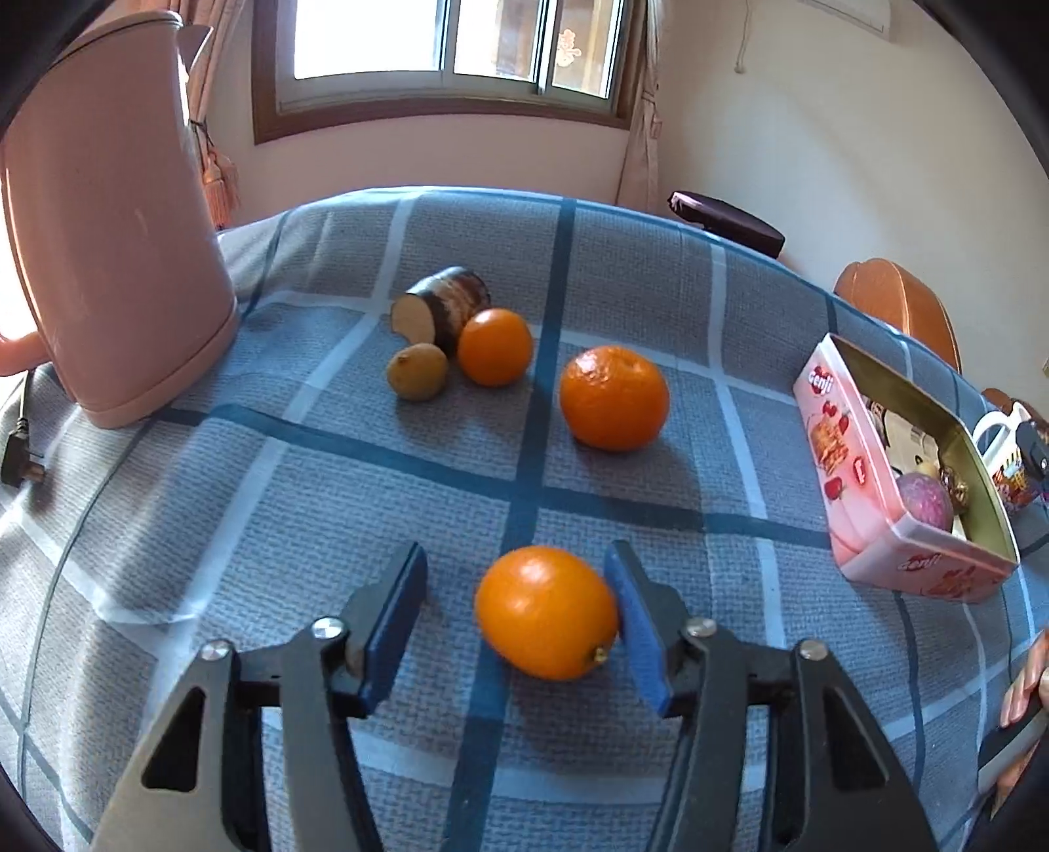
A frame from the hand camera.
Q1. To get to the pink tin near (852, 459), must the small brownish fruit near (417, 371) move right or left in the picture?
A1. right

Q2. Measured against the small orange near (547, 613), does the pink tin near (852, 459) sit left or right in the frame?
A2. right

Q3. Would you say the small brownish fruit near (417, 371) is narrower than 0.43 in?
A3. no

Q4. Is the small orange near (547, 613) down or up from the small brownish fruit near (417, 371) as it appears in the image?
A4. down

Q5. Camera-relative depth: does the small orange near (547, 613) move closer or farther to get to the pink tin near (852, 459)?
A5. farther

